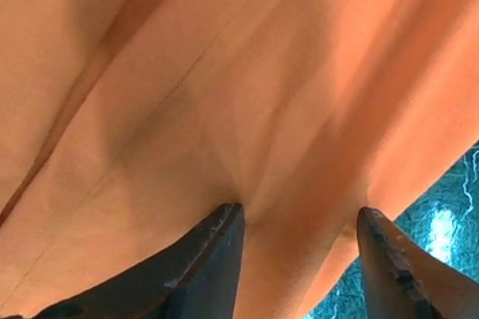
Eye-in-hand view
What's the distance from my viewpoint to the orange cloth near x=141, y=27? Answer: 116 millimetres
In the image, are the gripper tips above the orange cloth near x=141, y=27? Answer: no
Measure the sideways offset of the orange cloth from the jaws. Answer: left by 34 millimetres
